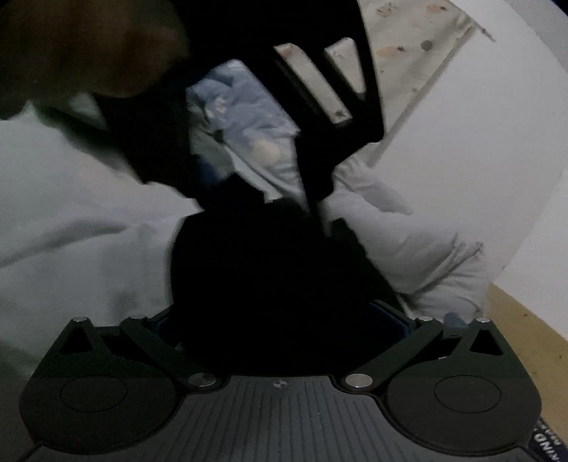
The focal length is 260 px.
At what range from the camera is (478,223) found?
1.143 metres

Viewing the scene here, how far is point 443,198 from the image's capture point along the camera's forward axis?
3.842 ft

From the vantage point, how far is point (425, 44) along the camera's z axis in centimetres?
102.2

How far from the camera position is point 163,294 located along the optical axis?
0.505 feet

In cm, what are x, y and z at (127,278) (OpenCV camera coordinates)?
(-9.1, 2.3, 14.0)

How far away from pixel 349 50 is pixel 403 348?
59.23 inches

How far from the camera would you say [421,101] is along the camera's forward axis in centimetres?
110.7

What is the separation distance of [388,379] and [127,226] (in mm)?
185

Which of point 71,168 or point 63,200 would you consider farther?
point 71,168

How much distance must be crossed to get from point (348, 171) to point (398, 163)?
0.480m

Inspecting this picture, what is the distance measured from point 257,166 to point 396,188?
2.692 ft

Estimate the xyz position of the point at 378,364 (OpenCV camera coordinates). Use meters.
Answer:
(0.026, 0.033, 0.062)

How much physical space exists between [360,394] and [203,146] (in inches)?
18.30

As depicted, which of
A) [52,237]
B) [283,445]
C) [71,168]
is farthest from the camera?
[71,168]

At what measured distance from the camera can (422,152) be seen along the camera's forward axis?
1.158 m

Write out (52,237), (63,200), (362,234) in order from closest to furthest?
1. (52,237)
2. (63,200)
3. (362,234)

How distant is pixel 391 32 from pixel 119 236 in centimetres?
162.1

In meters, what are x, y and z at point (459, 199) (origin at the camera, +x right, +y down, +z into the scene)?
(0.931, -0.207, 1.152)

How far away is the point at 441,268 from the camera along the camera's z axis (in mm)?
776

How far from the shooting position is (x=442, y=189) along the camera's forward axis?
116.5 cm

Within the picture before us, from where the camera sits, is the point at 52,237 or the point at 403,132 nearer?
the point at 52,237

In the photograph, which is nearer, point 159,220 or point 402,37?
point 159,220

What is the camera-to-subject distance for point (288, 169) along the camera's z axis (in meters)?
0.687
